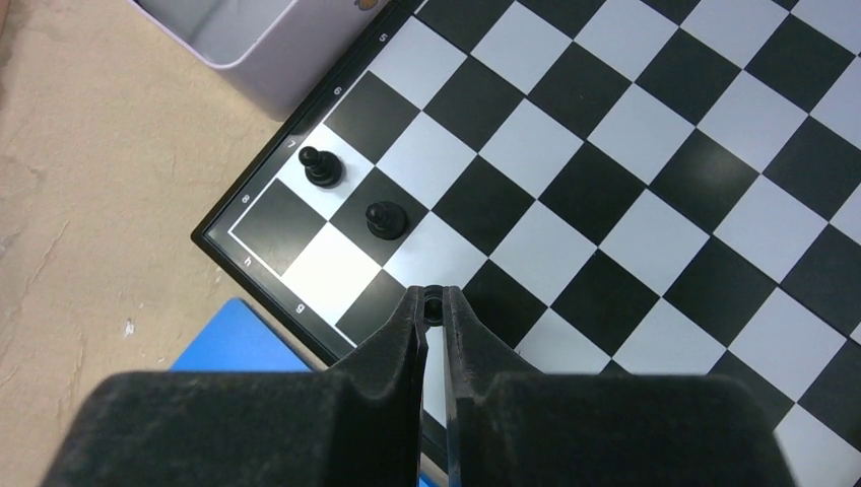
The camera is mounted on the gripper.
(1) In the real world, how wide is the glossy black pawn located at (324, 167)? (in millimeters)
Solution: 14 millimeters, roughly.
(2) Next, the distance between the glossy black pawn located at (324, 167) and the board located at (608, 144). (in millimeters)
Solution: Roughly 118 millimeters in a straight line.
